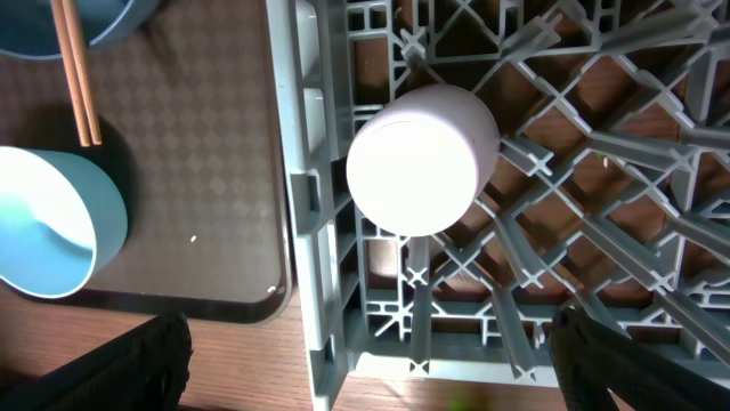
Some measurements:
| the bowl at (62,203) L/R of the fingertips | Left. |
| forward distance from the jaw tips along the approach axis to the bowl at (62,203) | 21.6 cm. |
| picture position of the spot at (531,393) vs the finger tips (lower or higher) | Lower. |
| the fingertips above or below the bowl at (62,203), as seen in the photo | Below. |
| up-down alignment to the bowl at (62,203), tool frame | Down: 6.1 cm. |
